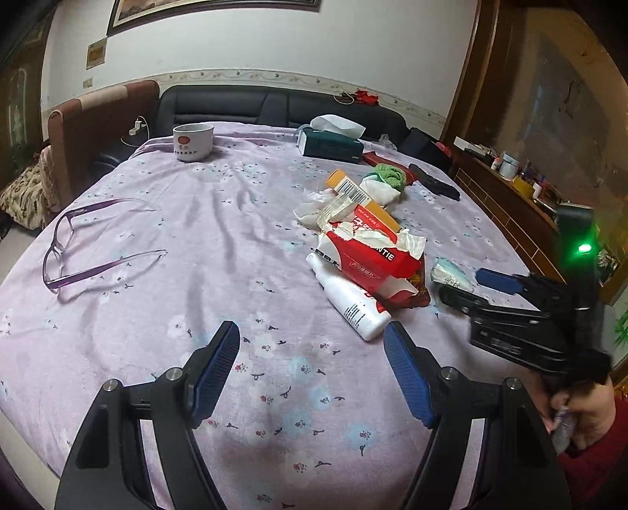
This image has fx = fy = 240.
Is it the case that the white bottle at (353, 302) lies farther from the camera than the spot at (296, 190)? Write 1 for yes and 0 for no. 0
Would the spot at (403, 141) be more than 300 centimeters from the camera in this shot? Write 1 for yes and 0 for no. 0
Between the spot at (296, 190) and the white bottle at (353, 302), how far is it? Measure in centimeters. 24.6 centimeters
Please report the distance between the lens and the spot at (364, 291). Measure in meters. 0.199 meters
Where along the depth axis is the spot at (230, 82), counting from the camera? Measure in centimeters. 135.6 centimeters
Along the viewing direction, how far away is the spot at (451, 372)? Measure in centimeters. 6.8 centimeters
